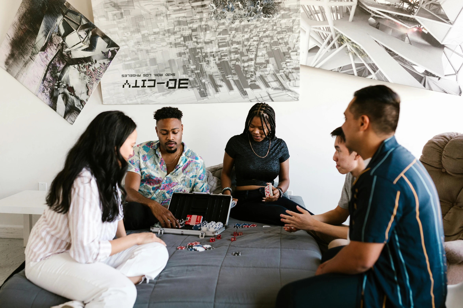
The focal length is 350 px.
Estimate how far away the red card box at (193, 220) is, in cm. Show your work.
Endpoints: (186, 218), (202, 220)
Physical size ≈ 10.1 cm
Size in the image = √((202 − 186)² + (220 − 218)²) = 16 px
Depth = focal length × physical size ÷ size in the image = 350 × 10.1 ÷ 16 = 220.9 cm
